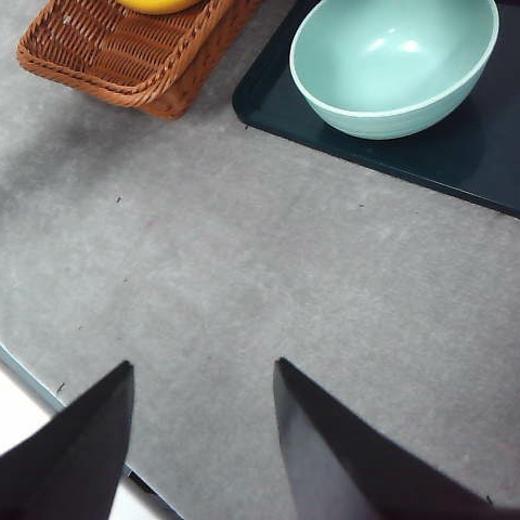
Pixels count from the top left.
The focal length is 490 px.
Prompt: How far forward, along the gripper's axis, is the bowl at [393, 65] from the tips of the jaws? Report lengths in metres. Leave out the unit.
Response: 0.278

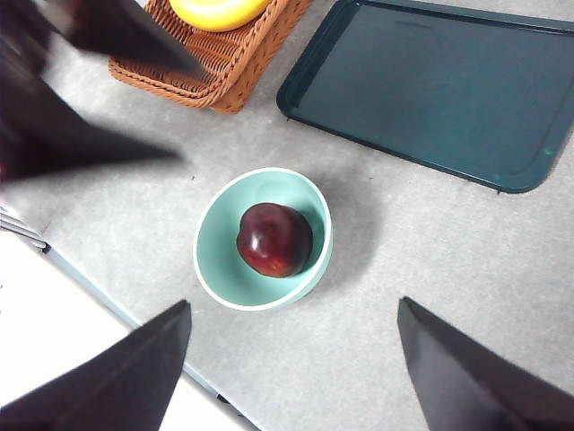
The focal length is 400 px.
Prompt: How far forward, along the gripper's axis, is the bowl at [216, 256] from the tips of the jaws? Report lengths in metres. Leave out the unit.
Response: 0.211

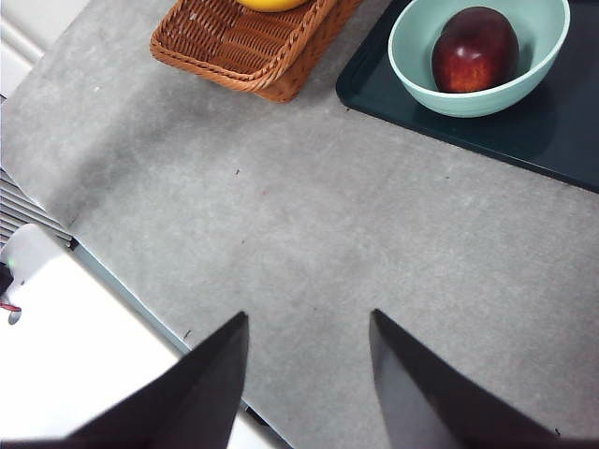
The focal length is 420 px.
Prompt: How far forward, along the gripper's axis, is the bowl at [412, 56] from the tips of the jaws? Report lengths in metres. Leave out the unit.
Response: 0.265

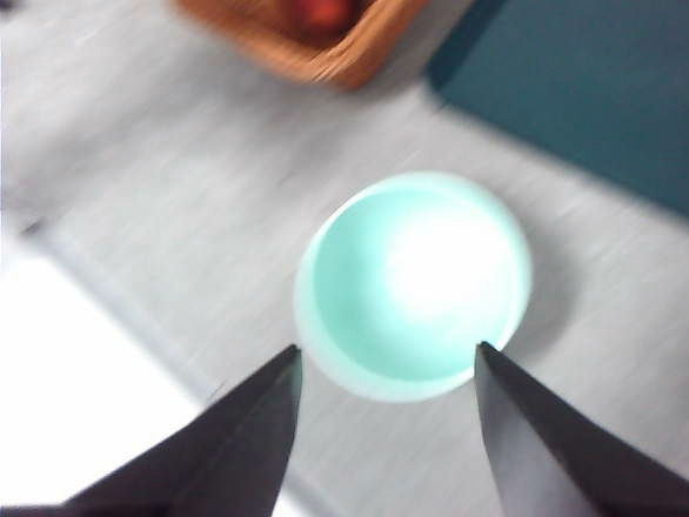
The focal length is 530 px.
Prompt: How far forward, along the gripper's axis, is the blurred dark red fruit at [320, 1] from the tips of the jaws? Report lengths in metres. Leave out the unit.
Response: 0.309

